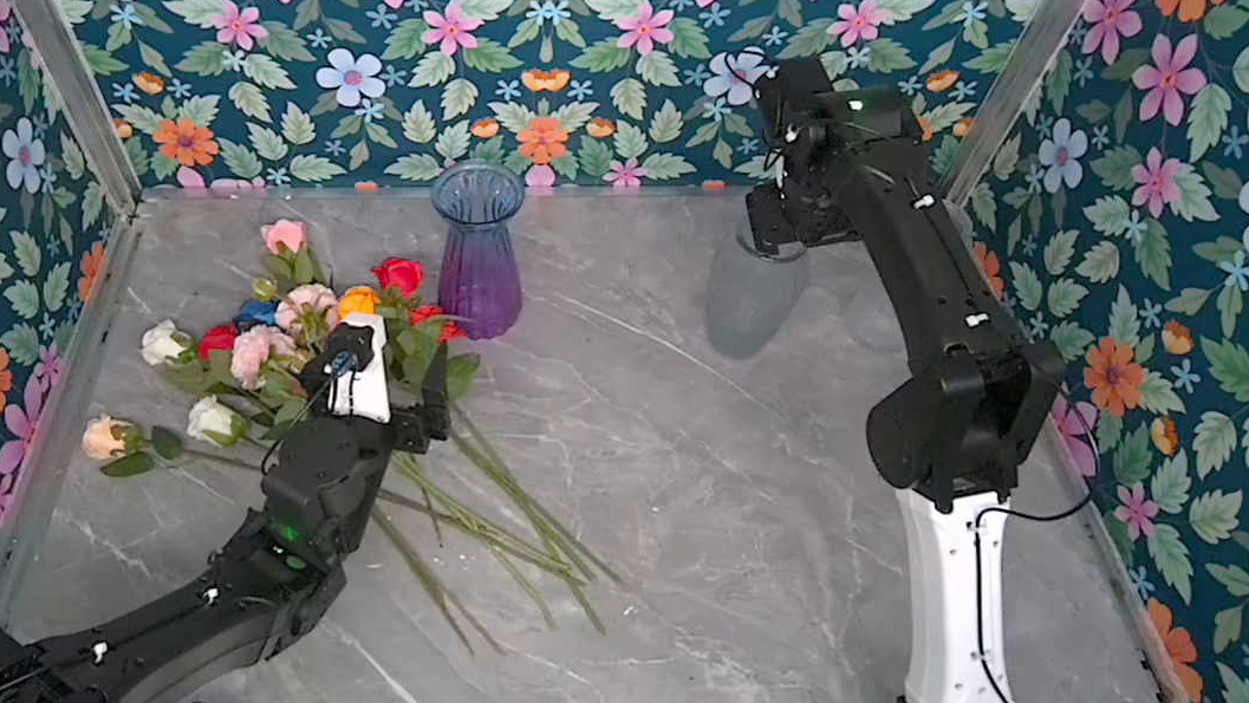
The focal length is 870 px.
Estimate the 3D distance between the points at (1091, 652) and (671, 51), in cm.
78.1
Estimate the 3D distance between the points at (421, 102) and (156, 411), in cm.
50.8
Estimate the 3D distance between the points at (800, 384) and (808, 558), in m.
0.22
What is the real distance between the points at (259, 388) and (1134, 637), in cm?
96.1
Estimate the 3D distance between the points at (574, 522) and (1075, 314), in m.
0.65
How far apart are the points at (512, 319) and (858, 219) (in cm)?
48.6
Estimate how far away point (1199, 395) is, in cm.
85.1
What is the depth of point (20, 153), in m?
1.02
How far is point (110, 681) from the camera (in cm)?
47.0
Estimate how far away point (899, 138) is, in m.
0.66
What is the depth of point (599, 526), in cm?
92.2
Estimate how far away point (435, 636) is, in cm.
85.0
